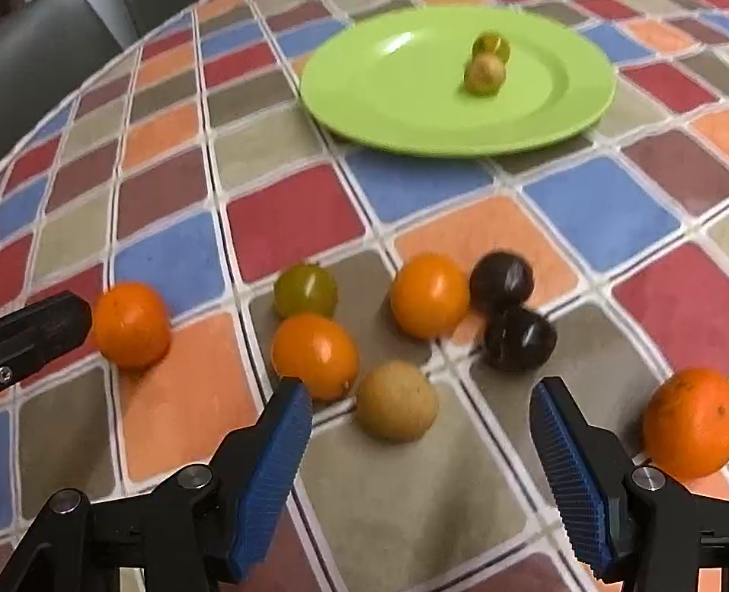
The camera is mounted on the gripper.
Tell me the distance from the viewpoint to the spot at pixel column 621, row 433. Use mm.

Around 155 mm

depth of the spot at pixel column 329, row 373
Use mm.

Around 170 mm

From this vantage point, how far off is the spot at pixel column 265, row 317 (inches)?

Around 8.4 in

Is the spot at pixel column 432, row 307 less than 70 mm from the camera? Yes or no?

No

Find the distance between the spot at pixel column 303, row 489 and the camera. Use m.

Around 0.166 m

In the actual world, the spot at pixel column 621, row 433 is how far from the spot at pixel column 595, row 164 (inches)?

Around 6.3 in

